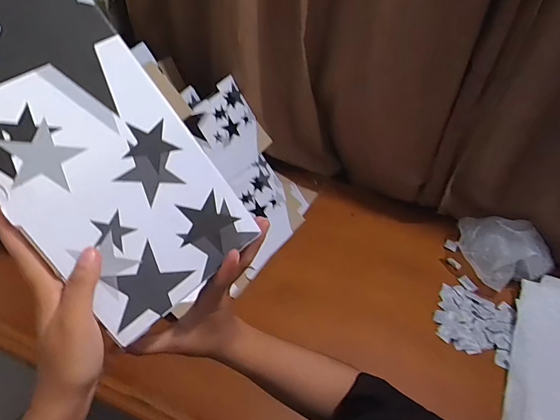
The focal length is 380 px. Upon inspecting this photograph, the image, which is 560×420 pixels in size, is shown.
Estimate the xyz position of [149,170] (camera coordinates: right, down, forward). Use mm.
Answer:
(-106, -32, 304)

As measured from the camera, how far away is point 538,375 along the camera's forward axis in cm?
68.8

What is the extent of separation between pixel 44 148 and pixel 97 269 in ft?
0.321

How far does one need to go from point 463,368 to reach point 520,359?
4.09 inches

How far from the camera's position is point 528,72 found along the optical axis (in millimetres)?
646

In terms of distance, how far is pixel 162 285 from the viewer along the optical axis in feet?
0.954

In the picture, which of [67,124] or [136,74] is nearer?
[67,124]

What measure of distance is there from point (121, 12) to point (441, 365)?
3.867 ft

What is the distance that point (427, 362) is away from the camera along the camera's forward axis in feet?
2.407

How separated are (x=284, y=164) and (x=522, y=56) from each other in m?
0.614

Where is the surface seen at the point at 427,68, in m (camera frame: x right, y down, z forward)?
(0.298, -0.286, 0.767)

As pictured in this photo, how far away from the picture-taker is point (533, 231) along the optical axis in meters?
0.832

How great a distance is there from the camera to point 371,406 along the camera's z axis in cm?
38.8

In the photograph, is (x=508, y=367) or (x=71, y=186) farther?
(x=508, y=367)

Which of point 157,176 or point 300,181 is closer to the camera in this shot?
point 157,176

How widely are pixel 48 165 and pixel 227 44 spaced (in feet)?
2.435

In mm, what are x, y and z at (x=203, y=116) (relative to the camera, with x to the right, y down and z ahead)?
(-177, -216, 867)

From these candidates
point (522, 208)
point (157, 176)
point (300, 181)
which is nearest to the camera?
point (157, 176)

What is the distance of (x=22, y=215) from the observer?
0.855ft

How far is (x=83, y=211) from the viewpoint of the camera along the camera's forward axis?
278mm

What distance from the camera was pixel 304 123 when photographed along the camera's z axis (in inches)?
39.54

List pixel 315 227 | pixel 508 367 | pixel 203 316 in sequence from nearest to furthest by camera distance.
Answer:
pixel 203 316 < pixel 508 367 < pixel 315 227

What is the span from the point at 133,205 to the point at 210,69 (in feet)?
2.617
